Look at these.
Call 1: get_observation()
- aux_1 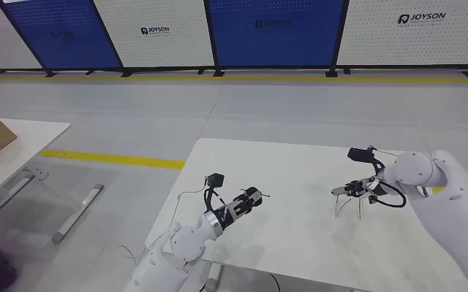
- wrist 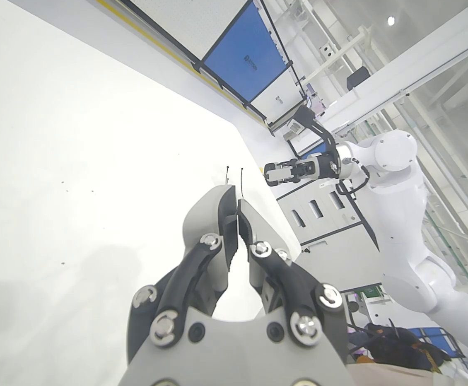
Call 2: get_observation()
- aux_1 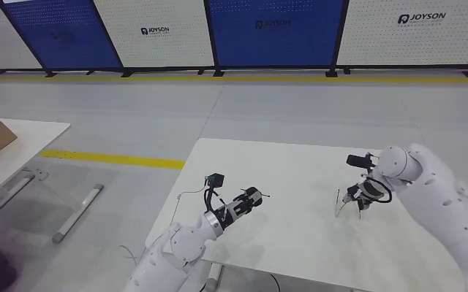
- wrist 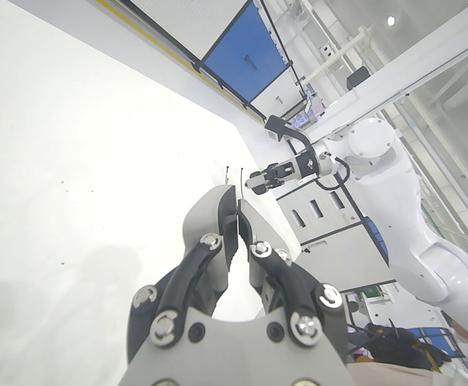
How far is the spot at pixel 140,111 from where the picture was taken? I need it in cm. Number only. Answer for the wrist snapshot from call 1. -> 38.2
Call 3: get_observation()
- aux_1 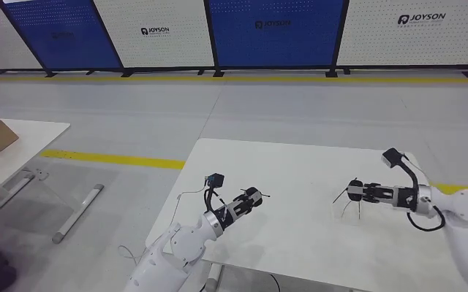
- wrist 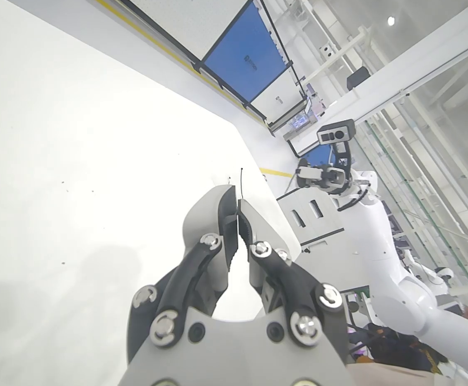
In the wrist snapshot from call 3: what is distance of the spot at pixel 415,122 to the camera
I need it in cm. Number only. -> 355.6
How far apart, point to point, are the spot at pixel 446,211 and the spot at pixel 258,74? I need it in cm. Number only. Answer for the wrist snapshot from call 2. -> 435.5
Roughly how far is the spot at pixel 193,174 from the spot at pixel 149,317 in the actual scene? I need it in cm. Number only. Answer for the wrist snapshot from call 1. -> 37.6
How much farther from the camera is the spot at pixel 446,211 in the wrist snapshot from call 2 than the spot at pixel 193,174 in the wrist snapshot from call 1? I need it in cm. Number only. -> 309.8
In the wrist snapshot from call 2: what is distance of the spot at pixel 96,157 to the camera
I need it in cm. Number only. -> 26.3
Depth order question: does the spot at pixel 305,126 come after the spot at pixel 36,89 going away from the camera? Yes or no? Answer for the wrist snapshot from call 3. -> Yes
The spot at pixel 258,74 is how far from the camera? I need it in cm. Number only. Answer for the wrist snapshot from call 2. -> 276.5
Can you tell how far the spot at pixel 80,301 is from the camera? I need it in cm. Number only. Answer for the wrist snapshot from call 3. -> 17.5
